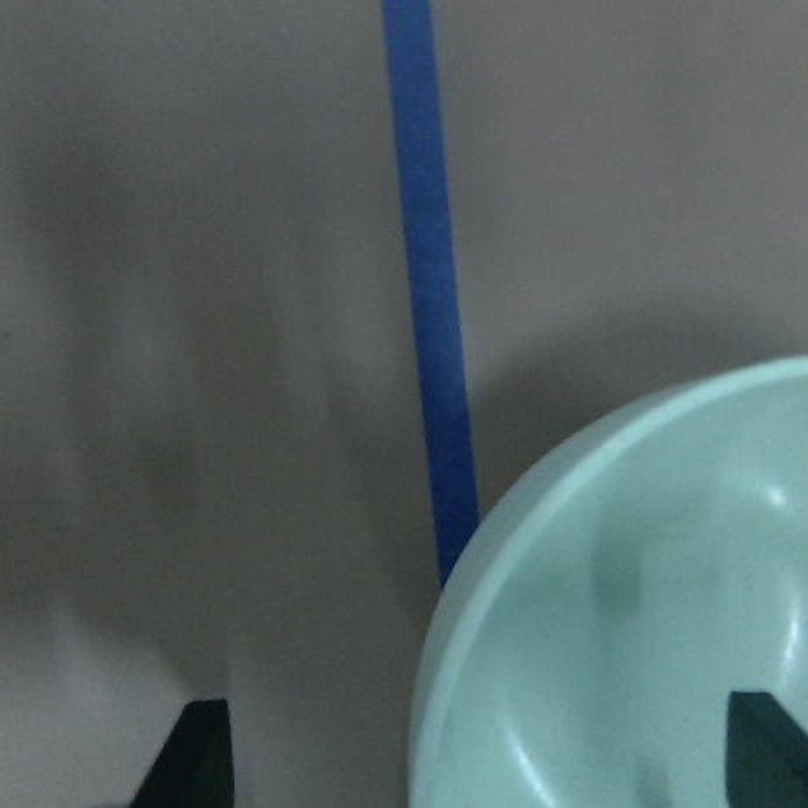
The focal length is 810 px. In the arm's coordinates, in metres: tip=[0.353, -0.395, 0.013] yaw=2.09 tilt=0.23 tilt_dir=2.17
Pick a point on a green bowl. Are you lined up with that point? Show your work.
Green bowl: at (752, 529)
Going straight down, the gripper lands at: (473, 713)
Error right in the picture ~ 0.063 m
Error up in the picture ~ 0.032 m
Picture right, in the arm's axes = (cos(yaw), sin(yaw)) = (cos(2.09), sin(2.09)) = (-0.496, 0.868)
Picture up, in the arm's axes = (-sin(yaw), cos(yaw)) = (-0.868, -0.496)
Move = error right * picture right + error up * picture up = 0.063 * (-0.496, 0.868) + 0.032 * (-0.868, -0.496) = (-0.059, 0.039) m
Goal = tip + move = (0.353, -0.395) + (-0.059, 0.039) = (0.294, -0.356) m
Length of the move = sqrt((-0.059)**2 + 0.039**2) = 0.071 m
Lined up (within 0.02 m)? 0.071 >= 0.02, so no
